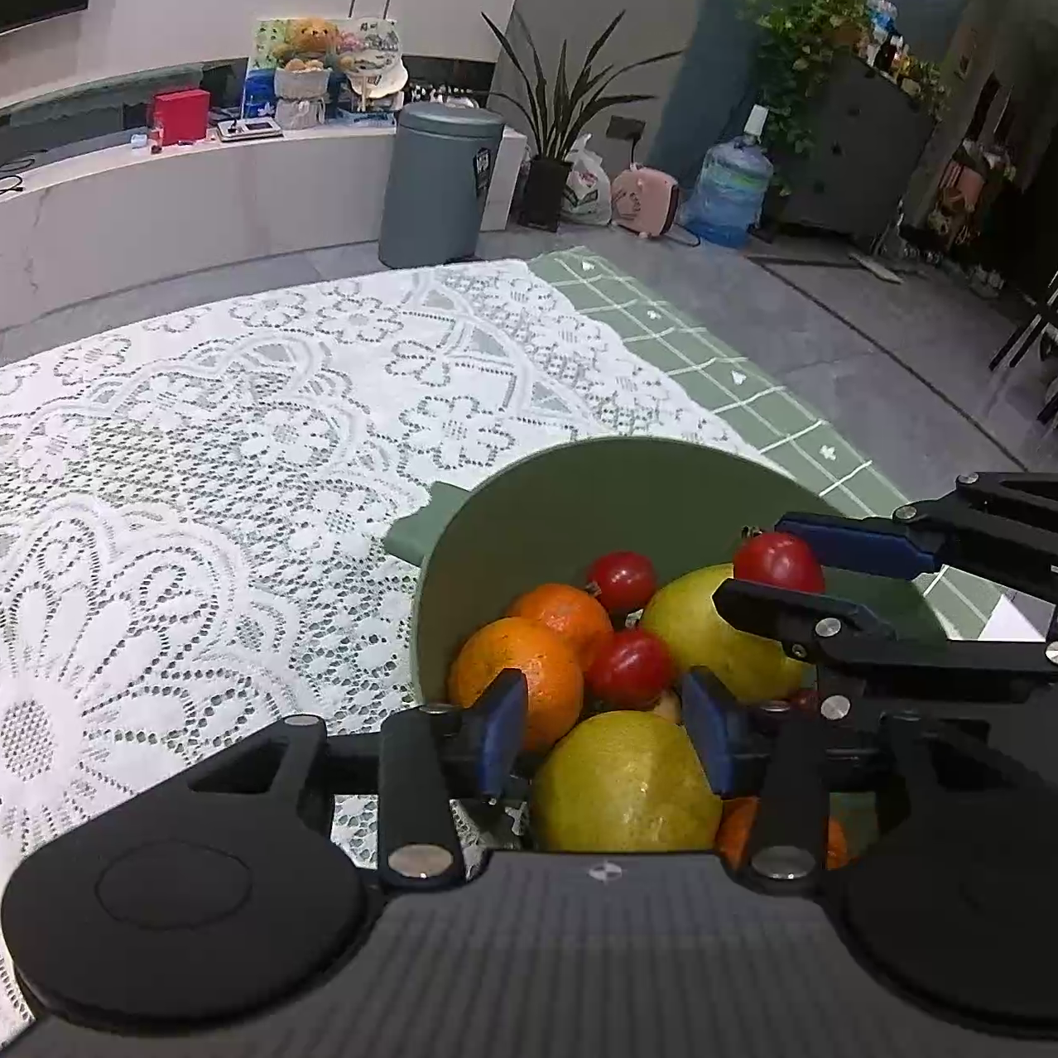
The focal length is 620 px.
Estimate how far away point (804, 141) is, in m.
2.112
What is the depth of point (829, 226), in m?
2.654
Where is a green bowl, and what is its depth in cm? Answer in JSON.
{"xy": [676, 502], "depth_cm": 26.2}
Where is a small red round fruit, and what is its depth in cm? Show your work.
Pixel: (622, 581)
Edge pixels: (600, 557), (646, 602)
Apparent span = √((646 − 600)² + (602 − 557)²) = 64 px
Actual span ≈ 2.7 cm
Depth = focal length × actual span / apparent span = 620 × 2.7 / 64 = 26.2 cm
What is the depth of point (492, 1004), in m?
0.041
